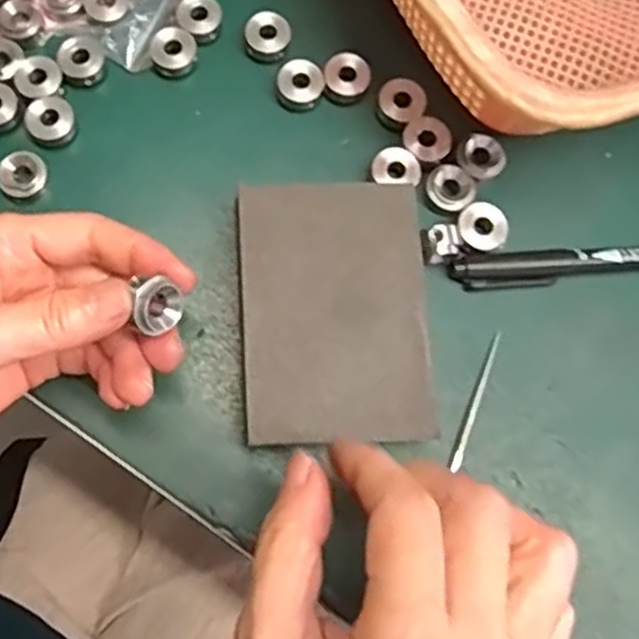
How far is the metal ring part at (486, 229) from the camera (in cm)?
29.3
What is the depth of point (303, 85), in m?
0.31
